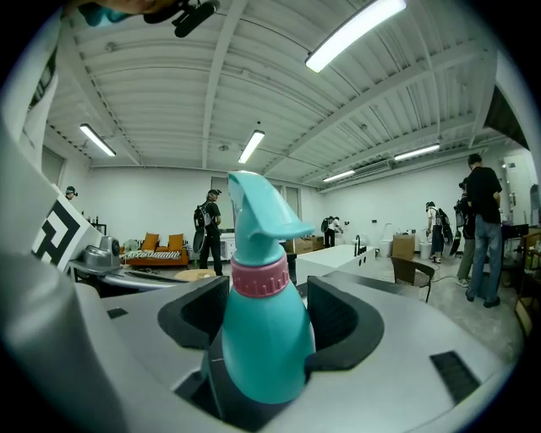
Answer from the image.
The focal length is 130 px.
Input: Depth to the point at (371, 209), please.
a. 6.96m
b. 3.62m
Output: b.
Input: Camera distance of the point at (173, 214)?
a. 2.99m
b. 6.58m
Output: a.
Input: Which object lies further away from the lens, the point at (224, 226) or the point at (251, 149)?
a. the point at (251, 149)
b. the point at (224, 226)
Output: b.
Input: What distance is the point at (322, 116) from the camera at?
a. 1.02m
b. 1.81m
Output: b.
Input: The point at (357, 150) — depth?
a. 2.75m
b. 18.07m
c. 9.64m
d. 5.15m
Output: a.
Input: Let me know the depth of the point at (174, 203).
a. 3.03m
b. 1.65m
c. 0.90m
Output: a.
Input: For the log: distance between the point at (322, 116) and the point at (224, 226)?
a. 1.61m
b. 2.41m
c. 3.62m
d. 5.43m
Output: c.
